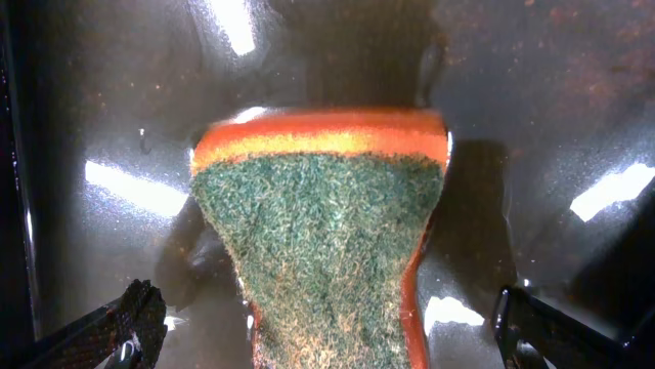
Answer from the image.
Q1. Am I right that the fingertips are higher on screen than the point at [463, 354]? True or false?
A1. True.

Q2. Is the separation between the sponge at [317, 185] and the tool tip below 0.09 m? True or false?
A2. True.

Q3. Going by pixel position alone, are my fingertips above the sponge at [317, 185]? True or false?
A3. False.

